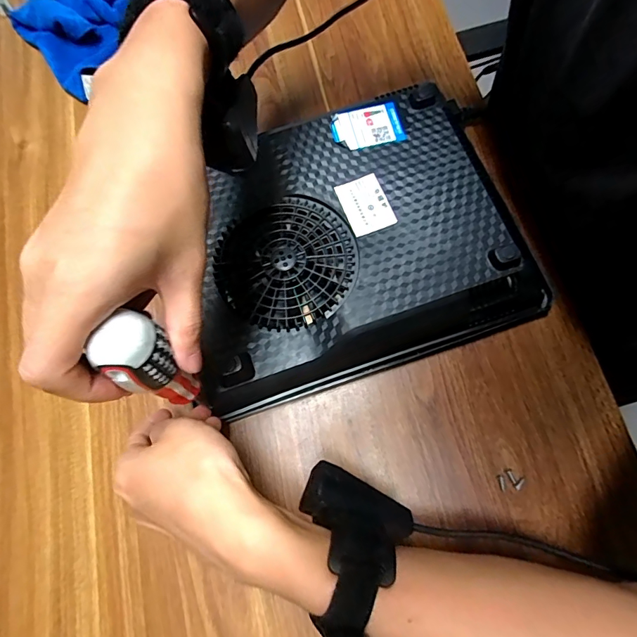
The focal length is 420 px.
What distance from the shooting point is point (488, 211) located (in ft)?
1.237

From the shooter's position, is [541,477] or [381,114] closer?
[541,477]

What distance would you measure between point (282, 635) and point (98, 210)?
1.103 ft

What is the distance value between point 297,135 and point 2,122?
1.214 ft

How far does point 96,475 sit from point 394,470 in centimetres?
26.3

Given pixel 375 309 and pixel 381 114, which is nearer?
pixel 375 309

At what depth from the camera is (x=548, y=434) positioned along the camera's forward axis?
0.368m

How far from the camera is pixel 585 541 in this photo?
0.343 metres

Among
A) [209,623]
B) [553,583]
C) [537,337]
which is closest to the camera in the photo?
[553,583]

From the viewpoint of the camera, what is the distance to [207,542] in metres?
0.218

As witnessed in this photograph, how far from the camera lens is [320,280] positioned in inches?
14.30

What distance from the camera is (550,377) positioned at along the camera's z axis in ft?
1.254

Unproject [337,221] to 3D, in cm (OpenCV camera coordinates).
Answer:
(1.8, -8.8, 38.1)

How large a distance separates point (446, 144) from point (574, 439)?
29.2 centimetres

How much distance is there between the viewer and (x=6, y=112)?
0.500m

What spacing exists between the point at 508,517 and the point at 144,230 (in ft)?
1.161

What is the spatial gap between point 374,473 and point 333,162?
287 mm

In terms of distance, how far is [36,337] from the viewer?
17.2 centimetres

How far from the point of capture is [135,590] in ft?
1.125

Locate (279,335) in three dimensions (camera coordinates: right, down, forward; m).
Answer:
(-0.034, 0.015, 0.361)

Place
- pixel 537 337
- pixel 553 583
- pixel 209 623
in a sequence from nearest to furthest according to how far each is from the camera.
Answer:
pixel 553 583, pixel 209 623, pixel 537 337

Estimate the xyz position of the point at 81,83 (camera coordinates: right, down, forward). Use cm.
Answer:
(-27.9, -27.7, 49.3)
